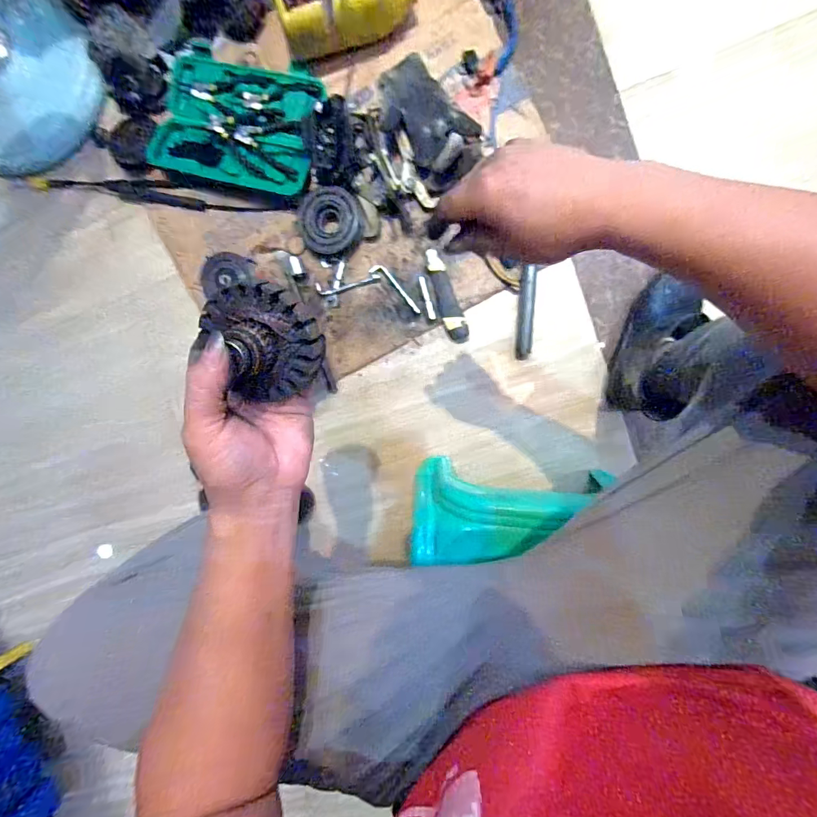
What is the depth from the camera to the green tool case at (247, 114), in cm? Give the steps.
Opposite edges: (153, 133), (310, 172)
Actual size across the line of sight ≈ 29.0 cm
Size in the image = √((310 - 153)² + (172 - 133)²) = 162 px
Focal length ≈ 420 px
Depth = focal length × actual size / size in the image = 420 × 29.0 / 162 = 75.2 cm
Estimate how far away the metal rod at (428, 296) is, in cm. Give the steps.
Opposite edges: (421, 275), (433, 321)
Actual size across the line of sight ≈ 8.3 cm
Size in the image = √((433 - 421)² + (321 - 275)²) = 48 px
Depth = focal length × actual size / size in the image = 420 × 8.3 / 48 = 72.6 cm
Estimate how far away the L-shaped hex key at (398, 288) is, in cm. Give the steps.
Opposite edges: (370, 267), (421, 312)
Actual size across the line of sight ≈ 11.9 cm
Size in the image = √((421 - 370)² + (312 - 267)²) = 68 px
Depth = focal length × actual size / size in the image = 420 × 11.9 / 68 = 73.5 cm
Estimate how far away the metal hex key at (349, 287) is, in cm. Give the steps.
Opposite edges: (319, 294), (381, 278)
Actual size across the line of sight ≈ 11.5 cm
Size in the image = √((381 - 319)² + (294 - 278)²) = 64 px
Depth = focal length × actual size / size in the image = 420 × 11.5 / 64 = 75.5 cm
